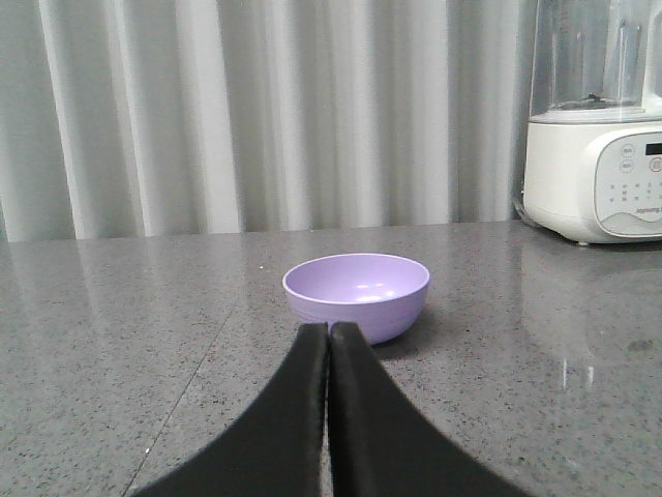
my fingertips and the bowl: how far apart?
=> 39.2 centimetres.
